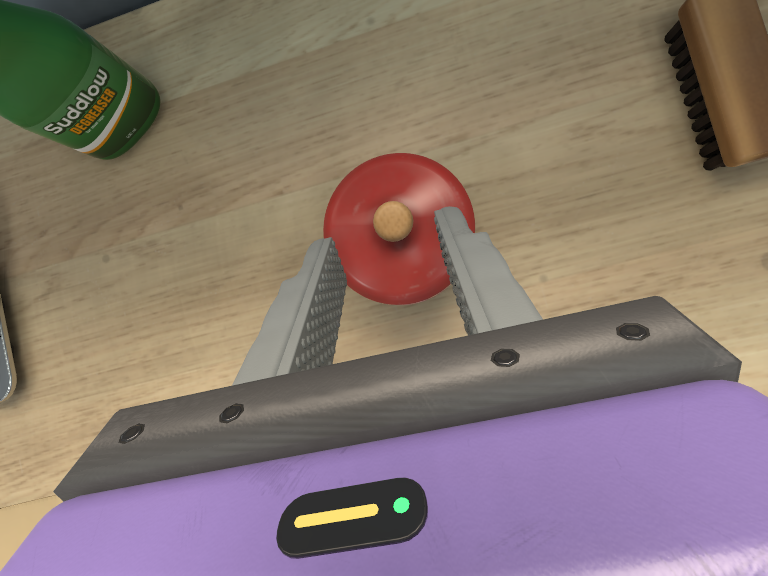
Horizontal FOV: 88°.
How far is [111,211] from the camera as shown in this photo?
0.352 m

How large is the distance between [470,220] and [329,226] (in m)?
0.082

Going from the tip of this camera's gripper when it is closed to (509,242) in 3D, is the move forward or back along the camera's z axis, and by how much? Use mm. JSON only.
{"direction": "forward", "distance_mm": 121}

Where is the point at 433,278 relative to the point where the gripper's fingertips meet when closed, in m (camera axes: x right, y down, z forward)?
(0.026, 0.013, 0.041)

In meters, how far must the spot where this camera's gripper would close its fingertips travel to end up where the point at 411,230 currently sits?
0.043

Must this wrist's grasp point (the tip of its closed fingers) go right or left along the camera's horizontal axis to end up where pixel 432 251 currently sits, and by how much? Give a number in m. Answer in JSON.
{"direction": "right", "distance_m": 0.025}

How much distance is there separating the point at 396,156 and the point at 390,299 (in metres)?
0.083

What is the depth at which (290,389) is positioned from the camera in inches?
2.97

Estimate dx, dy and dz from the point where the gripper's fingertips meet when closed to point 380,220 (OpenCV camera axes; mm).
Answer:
(-4, -16, 24)

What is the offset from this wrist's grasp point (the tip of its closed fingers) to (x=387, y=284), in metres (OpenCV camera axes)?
(0.000, 0.017, 0.044)

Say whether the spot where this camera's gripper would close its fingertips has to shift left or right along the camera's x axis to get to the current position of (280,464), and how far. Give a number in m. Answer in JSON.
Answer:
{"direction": "left", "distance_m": 0.018}

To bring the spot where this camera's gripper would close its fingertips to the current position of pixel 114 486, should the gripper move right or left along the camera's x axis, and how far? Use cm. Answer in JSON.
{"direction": "left", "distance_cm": 4.8}

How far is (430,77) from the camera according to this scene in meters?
0.317

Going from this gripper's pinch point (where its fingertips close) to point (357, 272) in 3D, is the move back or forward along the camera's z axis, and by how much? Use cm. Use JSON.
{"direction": "forward", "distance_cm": 4.6}

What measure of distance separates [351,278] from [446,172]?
0.082m

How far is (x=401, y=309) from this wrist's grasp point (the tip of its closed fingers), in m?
0.136

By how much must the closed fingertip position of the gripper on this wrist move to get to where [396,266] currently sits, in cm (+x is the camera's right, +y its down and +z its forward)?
(0.5, 0.7, 4.1)

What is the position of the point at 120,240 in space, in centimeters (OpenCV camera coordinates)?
(-23.1, -4.2, 35.0)

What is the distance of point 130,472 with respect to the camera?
6.7 centimetres

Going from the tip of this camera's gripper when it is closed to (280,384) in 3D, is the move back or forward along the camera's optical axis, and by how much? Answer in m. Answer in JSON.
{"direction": "back", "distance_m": 0.107}
